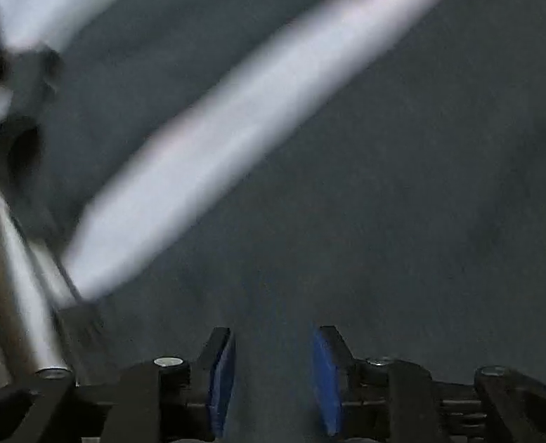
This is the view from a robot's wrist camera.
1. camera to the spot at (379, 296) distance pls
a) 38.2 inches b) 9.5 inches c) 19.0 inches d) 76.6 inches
b
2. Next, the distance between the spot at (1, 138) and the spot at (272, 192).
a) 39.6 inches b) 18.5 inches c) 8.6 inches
c
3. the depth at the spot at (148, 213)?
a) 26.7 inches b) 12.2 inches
b
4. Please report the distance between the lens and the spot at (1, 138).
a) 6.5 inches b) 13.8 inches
b
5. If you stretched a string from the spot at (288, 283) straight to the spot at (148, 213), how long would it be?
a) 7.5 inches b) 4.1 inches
b
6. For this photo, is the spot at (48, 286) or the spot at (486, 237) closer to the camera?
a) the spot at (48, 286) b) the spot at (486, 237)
b
